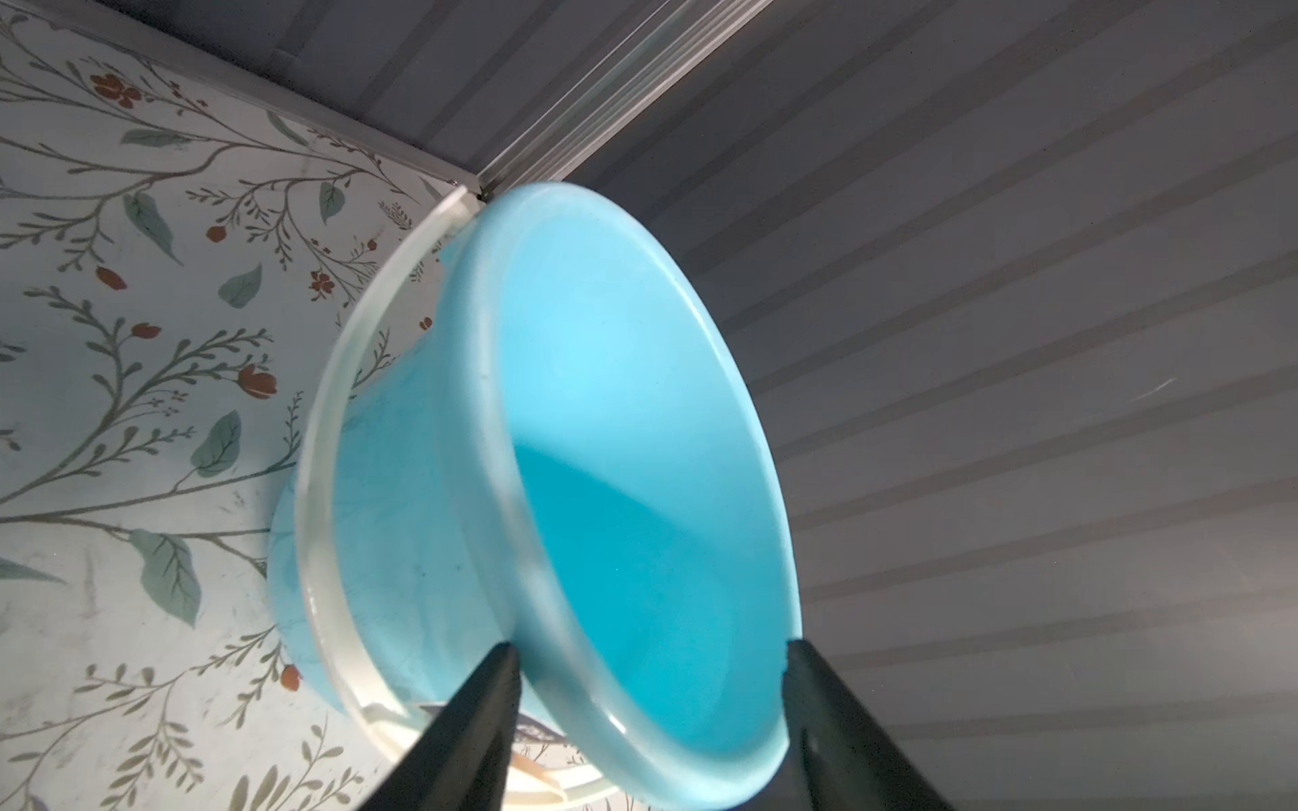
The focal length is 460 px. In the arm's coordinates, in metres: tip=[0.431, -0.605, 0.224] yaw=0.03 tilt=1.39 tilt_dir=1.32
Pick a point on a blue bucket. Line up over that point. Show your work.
Blue bucket: pixel (631, 420)
Spot straight below the gripper: (220, 760)
Error right in the picture ≈ 0.049 m
Error up in the picture ≈ 0.124 m
Picture right, in the arm's axes = (cos(yaw), sin(yaw)) = (cos(0.03), sin(0.03)) = (1.000, 0.030)
Picture up, in the arm's axes = (-sin(yaw), cos(yaw)) = (-0.030, 1.000)
Move = error right × picture right + error up × picture up = 0.049 × (1.000, 0.030) + 0.124 × (-0.030, 1.000) = (0.045, 0.125) m
Goal = tip + move = (0.431, -0.605) + (0.045, 0.125) = (0.476, -0.480) m
Length of the move = √(0.045² + 0.125²) = 0.133 m
Lined up already (within 0.02 m)? 0.133 ≥ 0.02, so no
